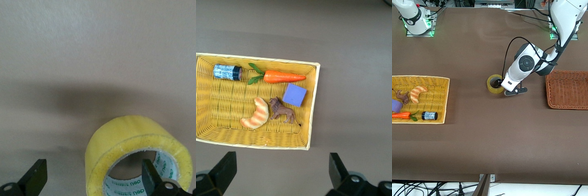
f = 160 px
(1) gripper-frame offset to the tape at x=130, y=145?
Solution: right 0.032 metres, up 0.027 metres, back 0.026 metres
